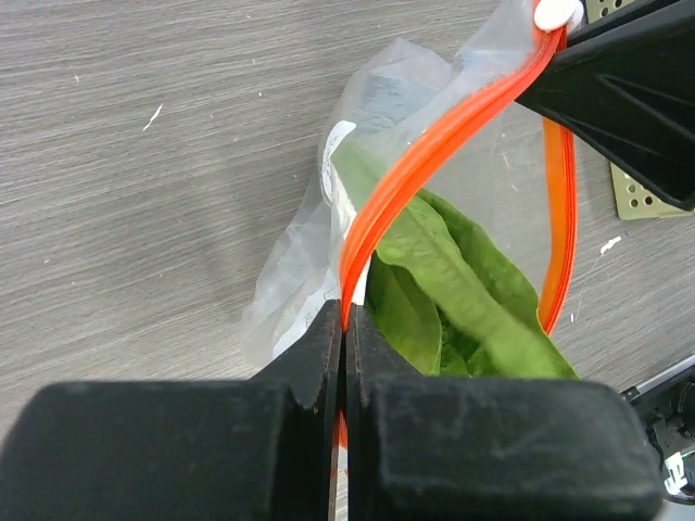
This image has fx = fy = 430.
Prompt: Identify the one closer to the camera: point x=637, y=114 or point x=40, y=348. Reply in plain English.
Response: That would be point x=637, y=114.

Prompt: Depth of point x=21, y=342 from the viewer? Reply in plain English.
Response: 28.8 centimeters.

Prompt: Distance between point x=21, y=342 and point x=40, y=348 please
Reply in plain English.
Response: ~1.3 centimeters

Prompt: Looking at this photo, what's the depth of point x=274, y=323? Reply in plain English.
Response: 33.4 centimeters, roughly.

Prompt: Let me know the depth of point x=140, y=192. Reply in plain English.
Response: 31.2 centimeters or so.

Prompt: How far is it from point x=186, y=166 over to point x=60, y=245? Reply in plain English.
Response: Somewhere around 10.3 centimeters.

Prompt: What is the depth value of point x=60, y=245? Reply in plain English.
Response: Its depth is about 29.6 centimeters.

